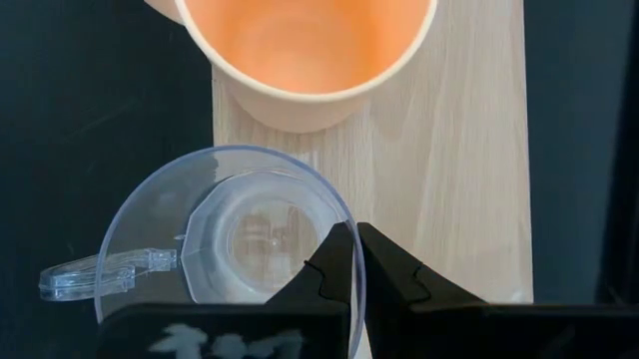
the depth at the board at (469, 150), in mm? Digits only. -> 208
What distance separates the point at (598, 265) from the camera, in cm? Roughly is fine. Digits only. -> 22
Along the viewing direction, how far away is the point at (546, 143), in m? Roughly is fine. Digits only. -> 0.22
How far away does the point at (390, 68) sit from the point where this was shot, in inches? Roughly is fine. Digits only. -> 4
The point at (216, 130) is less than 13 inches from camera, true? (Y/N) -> Y
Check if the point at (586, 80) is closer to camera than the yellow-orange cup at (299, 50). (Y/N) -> N
